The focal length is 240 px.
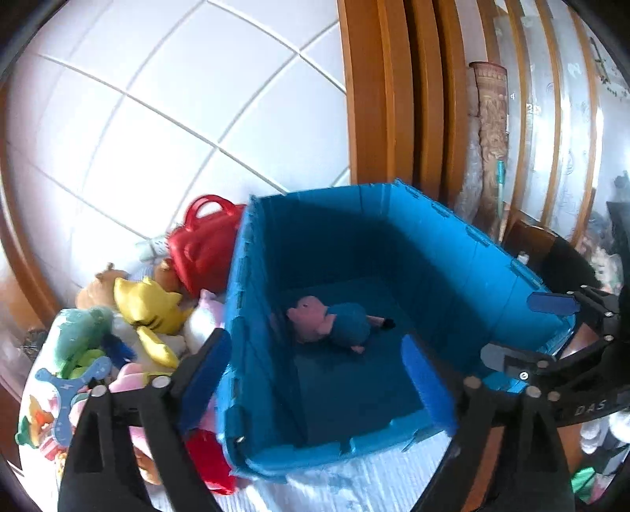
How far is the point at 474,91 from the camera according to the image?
647 mm

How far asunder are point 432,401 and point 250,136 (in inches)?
31.80

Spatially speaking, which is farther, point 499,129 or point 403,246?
point 499,129

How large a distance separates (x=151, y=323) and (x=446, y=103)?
1.155m

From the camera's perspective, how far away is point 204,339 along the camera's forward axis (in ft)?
1.478

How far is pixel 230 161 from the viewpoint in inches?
27.79

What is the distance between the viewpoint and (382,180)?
77.8cm

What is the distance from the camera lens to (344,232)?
658 millimetres

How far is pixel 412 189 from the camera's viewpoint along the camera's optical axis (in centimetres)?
53.0

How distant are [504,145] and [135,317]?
1456 mm

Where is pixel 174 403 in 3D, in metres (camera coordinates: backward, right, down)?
(-0.064, -0.049, 0.048)

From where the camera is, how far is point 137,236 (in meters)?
0.722

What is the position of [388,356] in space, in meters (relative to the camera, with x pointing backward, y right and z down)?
(-0.500, 0.165, 0.199)

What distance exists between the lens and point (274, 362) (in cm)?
30.6

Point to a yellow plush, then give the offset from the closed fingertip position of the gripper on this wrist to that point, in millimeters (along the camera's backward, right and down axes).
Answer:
(150, 303), offset (-318, -368, 47)

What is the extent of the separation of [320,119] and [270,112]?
0.557ft

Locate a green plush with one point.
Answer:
(81, 331)

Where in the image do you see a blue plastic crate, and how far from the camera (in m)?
[464, 276], 0.381 m

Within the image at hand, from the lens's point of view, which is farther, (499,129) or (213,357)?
(499,129)

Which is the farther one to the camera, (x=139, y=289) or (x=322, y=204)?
(x=322, y=204)

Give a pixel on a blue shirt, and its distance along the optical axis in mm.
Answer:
[338,323], 505 mm

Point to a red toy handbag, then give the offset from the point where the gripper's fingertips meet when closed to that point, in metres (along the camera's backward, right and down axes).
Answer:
[201,244], offset (-0.485, -0.312, -0.097)
